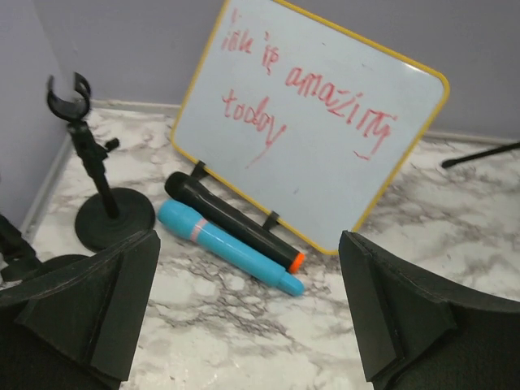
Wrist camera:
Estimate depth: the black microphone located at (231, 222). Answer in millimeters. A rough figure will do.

472 mm

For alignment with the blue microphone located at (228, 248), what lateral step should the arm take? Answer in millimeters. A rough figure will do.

left by 41 mm

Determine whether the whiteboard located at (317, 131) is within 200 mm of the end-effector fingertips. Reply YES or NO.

NO

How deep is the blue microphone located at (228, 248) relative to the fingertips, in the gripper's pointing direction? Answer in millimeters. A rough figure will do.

153 mm

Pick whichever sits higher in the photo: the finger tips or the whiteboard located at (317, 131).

the whiteboard located at (317, 131)

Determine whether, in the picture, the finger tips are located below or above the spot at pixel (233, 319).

above

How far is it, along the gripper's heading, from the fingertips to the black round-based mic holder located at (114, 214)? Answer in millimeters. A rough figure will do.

197 mm

